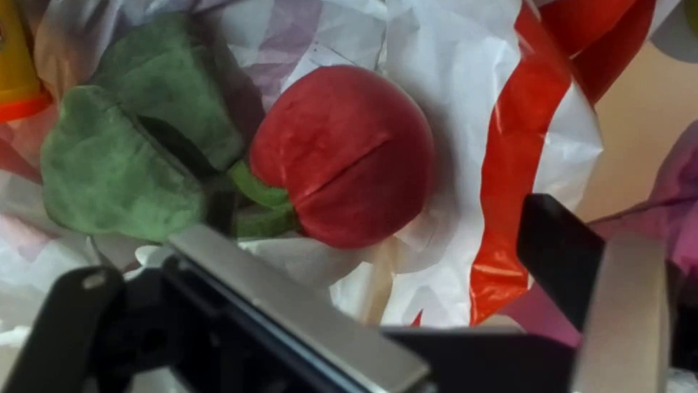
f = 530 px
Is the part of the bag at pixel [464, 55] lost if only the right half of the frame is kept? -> no
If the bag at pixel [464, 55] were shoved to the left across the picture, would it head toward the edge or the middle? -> the middle
